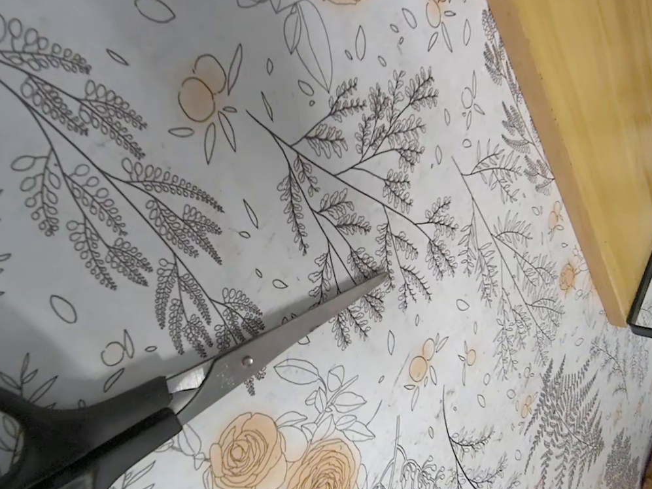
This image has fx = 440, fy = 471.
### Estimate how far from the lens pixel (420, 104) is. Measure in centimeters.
Around 18.1cm.

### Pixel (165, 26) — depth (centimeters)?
Roughly 11.6cm.

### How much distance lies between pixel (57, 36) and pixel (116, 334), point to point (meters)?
They're about 0.067m apart.

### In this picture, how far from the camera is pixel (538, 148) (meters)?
That's 0.245m.

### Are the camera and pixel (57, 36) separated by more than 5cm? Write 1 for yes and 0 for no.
1

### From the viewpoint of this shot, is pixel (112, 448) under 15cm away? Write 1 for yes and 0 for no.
1

